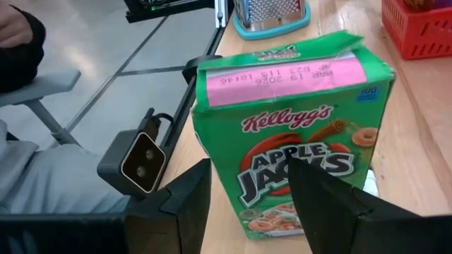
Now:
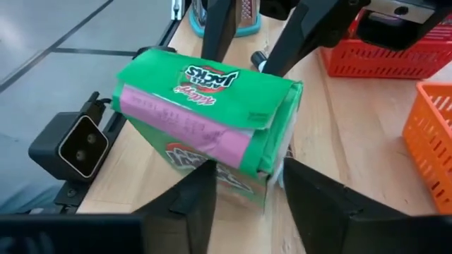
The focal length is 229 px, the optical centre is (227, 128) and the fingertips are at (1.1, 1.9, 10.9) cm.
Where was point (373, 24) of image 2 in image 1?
out of view
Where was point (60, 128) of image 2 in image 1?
[121, 146]
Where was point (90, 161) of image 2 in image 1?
[150, 177]
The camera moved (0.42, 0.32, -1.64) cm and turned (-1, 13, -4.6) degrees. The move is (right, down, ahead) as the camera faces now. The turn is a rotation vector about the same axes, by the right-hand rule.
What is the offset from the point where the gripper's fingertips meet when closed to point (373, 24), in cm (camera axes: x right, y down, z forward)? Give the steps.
Match in image 1: out of view, so can't triangulate
Depth ≈ 15.3 cm
Right of the camera ≈ 9.8 cm
Down from the camera ≈ -7.1 cm
From the fingertips = (right, down, depth) - fingertips = (9.8, -7.1, 15.3) - (1.1, 1.9, 10.9) = (8.7, -9.0, 4.4) cm
Between the fingers? no
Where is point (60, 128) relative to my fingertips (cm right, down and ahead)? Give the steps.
Match in image 1: (121, 146)
Lens distortion: small, but the parallax is too slight for a reliable depth
Depth ≈ 18.3 cm
Right of the camera ≈ -13.6 cm
Down from the camera ≈ 0.0 cm
From the fingertips = (right, down, depth) - fingertips = (-13.6, 0.0, 18.3) - (1.1, 1.9, 10.9) = (-14.7, -1.9, 7.4) cm
Between the fingers? no
